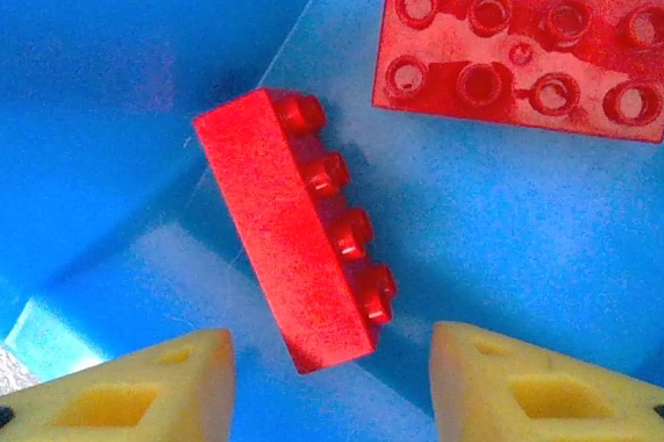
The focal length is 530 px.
**Say right or left: which way should the matching wide red brick at (529, 75) move to be centred horizontally in this photo?**
left

**In the picture, would the narrow red brick at (298, 231) be moved right or left to get to the matching wide red brick at (529, 75)?**
right

**The narrow red brick at (298, 231) stays where it is. Does the matching wide red brick at (529, 75) need to move up or down in the image to get there?**
down

